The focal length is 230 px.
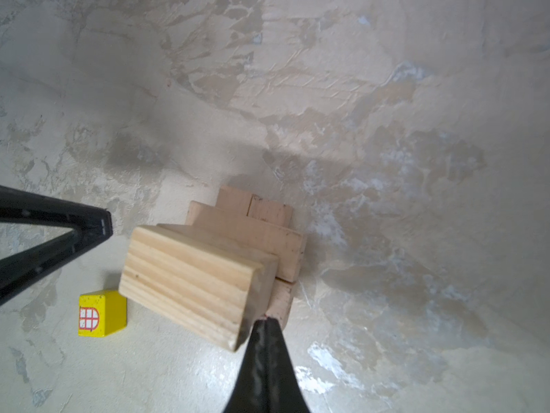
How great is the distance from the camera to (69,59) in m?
0.248

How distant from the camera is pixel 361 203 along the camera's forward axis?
14.5 cm

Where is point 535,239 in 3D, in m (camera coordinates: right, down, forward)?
(0.128, 0.015, 0.121)

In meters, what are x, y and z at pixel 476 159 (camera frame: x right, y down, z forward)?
(0.109, -0.024, 0.131)

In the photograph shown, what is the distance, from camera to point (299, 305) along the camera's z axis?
149mm

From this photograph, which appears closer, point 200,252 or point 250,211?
point 200,252

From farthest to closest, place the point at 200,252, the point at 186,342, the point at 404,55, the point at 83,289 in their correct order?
the point at 83,289, the point at 186,342, the point at 404,55, the point at 200,252

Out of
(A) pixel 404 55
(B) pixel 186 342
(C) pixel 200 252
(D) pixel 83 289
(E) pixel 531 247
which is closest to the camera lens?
(C) pixel 200 252

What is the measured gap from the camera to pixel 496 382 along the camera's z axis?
0.119m

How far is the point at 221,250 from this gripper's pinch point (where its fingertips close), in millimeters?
37

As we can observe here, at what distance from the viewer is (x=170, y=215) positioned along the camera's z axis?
0.185 meters

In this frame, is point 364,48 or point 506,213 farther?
point 364,48

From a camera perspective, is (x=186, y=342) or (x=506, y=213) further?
(x=186, y=342)

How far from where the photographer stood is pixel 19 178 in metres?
0.252

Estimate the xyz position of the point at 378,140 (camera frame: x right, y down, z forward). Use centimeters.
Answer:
(6.3, -3.8, 14.6)

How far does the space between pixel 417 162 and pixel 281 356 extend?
0.407 feet

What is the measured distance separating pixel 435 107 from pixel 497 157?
40 mm

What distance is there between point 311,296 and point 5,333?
320mm

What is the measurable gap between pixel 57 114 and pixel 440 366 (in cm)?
38.5

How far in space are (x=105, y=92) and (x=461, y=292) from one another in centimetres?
32.1

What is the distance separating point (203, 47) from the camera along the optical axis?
19.4 centimetres

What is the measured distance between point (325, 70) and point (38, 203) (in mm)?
175

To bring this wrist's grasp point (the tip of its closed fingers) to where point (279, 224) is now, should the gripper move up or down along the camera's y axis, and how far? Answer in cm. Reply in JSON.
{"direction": "up", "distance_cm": 3.9}

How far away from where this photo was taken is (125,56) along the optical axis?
0.725 ft

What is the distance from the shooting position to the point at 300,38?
0.169m

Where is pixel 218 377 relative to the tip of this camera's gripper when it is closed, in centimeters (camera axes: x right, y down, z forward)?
(-3.4, 6.0, 6.5)

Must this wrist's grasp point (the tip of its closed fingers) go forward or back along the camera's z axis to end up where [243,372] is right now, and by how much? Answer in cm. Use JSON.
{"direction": "back", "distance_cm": 2.7}
